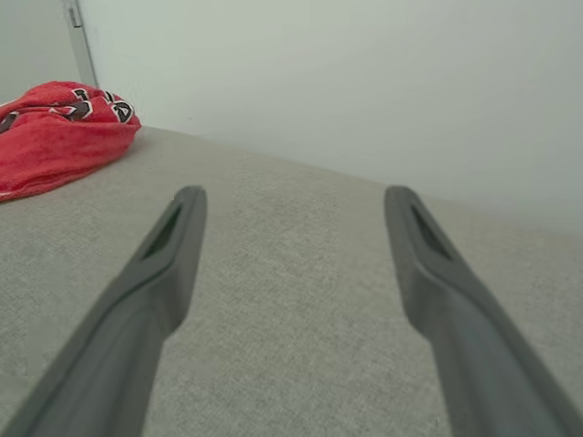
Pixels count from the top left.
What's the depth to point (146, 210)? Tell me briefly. Depth: 14.3 inches.
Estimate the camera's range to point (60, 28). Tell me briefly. I'd say 32.4 inches.
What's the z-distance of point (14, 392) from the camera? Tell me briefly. Depth: 8.8 inches.
